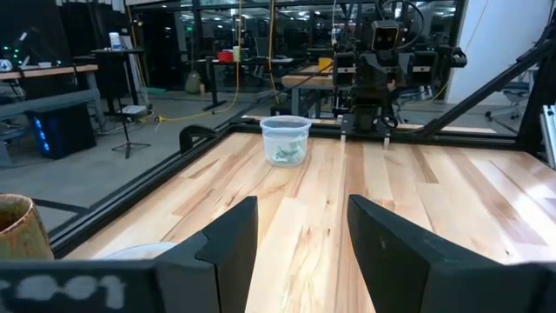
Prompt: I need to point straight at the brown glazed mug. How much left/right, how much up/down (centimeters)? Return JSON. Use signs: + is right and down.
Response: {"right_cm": -21.1, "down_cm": 7.7}

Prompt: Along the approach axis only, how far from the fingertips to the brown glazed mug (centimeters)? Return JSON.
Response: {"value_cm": 8.7}

